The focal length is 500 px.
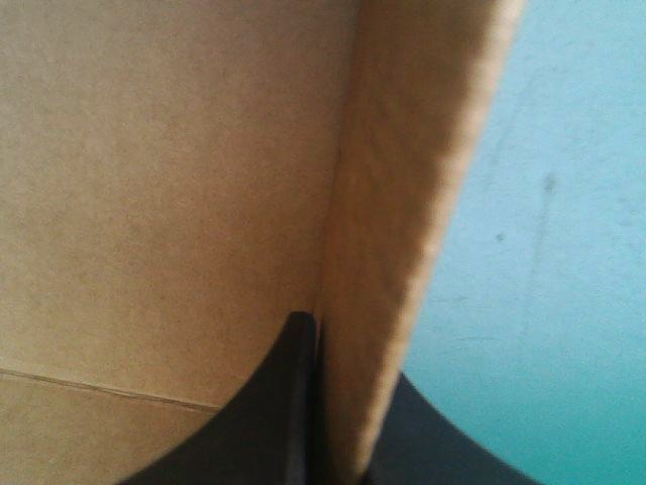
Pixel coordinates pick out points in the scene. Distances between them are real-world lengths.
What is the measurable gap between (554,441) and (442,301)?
97mm

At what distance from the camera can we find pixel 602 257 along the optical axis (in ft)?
0.882

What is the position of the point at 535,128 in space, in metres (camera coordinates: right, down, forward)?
(0.114, -0.048, 0.266)

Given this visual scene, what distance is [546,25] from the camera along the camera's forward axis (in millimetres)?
267

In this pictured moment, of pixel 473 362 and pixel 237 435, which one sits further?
pixel 473 362

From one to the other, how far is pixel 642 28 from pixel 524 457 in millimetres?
238

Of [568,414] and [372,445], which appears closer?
[372,445]

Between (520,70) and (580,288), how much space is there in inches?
4.74

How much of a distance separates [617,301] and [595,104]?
106 millimetres

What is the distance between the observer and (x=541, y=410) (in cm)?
26.9

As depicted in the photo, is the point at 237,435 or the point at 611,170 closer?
the point at 237,435

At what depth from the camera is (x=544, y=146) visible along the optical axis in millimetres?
267

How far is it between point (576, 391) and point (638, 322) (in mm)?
50

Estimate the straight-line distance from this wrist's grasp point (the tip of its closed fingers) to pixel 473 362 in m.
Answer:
0.171

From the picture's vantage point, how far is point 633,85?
0.883ft

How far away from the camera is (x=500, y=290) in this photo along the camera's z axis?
26.6 cm

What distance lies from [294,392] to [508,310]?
0.212m

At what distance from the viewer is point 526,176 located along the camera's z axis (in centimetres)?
26.6

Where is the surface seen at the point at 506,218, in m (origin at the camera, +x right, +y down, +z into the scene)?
(0.098, 0.000, 0.266)

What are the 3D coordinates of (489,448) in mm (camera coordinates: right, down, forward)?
(90, 122, 269)

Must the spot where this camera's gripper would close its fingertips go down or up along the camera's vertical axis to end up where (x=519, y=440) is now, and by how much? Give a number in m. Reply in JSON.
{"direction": "down", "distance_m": 0.086}

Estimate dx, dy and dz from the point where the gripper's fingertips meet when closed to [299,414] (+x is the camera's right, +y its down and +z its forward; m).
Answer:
(-0.005, -0.002, -0.044)

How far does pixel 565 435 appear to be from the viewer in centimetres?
27.0

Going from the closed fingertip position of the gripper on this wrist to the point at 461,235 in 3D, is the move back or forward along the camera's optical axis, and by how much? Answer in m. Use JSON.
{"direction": "forward", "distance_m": 0.143}

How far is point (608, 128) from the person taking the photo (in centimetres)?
26.8
